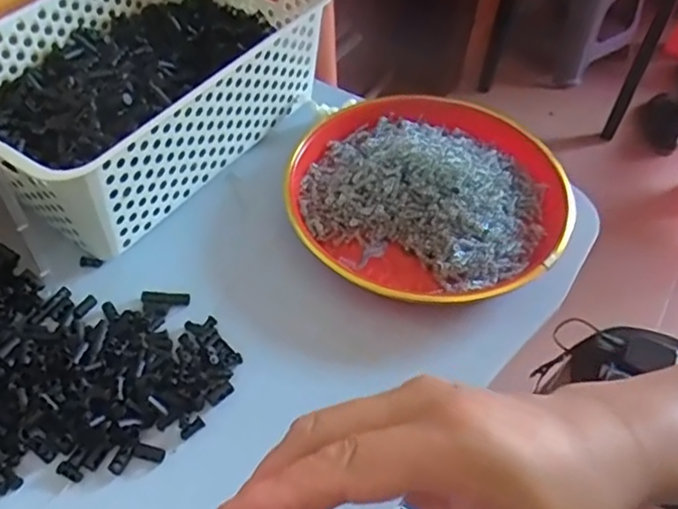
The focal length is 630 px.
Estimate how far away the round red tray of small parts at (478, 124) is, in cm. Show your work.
Opposite edges: (283, 197), (574, 197)
Actual span ≈ 23.3 cm
Span in the image = 574 - 283 = 291 px
Distance from the camera = focal length × actual span / span in the image = 630 × 23.3 / 291 = 50.4 cm
